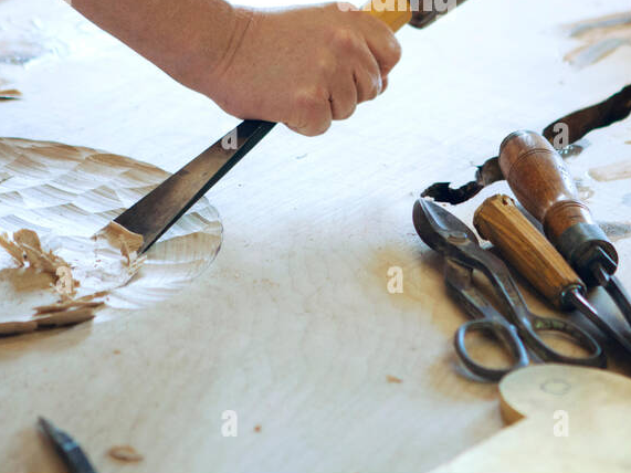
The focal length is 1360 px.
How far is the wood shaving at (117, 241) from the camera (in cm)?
126.7
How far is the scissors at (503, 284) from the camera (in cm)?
114.6
